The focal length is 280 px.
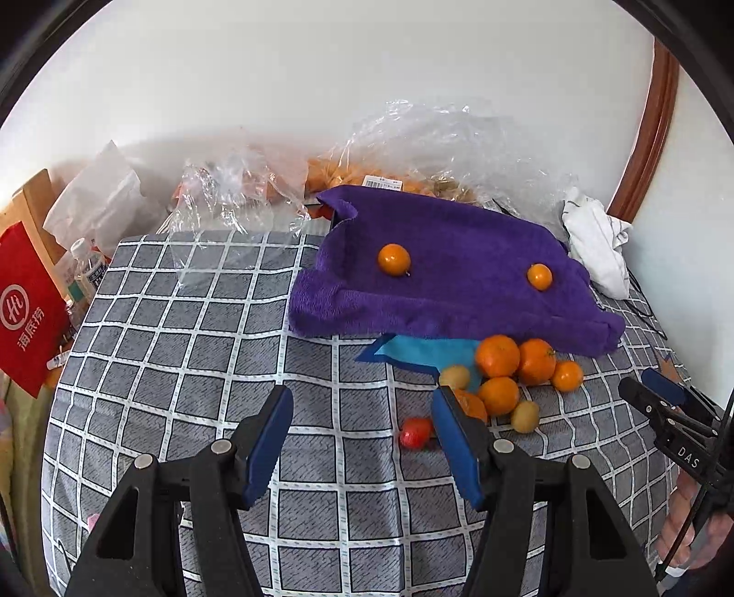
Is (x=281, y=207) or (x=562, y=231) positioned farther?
(x=562, y=231)

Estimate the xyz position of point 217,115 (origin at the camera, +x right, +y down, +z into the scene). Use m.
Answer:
(-0.252, -0.353, 0.345)

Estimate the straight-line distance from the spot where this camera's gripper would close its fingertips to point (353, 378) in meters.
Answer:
0.082

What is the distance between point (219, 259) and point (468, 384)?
0.271 m

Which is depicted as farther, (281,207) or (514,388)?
(281,207)

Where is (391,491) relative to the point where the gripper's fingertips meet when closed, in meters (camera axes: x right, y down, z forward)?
(0.018, 0.075, 0.025)

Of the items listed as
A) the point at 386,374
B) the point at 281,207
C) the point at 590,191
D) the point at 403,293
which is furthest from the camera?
the point at 590,191

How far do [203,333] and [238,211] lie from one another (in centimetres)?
16.0

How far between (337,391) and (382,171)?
338 mm

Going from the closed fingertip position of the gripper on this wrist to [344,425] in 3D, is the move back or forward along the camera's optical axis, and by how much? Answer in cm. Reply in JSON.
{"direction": "forward", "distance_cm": 5.5}

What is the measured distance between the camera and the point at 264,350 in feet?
0.697

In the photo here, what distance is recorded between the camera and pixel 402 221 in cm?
35.1

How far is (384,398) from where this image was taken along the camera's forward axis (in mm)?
200

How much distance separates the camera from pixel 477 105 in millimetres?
358

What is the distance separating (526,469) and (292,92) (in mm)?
520

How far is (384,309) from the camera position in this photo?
21.9 centimetres

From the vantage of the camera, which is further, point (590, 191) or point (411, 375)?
point (590, 191)

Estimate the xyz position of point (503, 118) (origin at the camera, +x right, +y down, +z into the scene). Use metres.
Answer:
(0.255, -0.365, 0.370)

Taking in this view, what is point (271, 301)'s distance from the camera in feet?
0.801

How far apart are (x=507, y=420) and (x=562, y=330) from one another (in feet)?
0.384

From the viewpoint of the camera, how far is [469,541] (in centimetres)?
13.3

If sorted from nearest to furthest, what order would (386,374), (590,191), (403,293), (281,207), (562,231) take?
(386,374)
(403,293)
(281,207)
(562,231)
(590,191)

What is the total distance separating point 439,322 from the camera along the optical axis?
228 millimetres

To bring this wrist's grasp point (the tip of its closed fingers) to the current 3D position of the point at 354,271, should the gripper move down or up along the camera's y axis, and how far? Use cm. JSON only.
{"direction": "up", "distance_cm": 8.2}

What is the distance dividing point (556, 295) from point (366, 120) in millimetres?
370

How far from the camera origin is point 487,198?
0.380m

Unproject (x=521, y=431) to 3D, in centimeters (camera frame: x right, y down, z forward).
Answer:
(12.6, 8.9, 18.5)
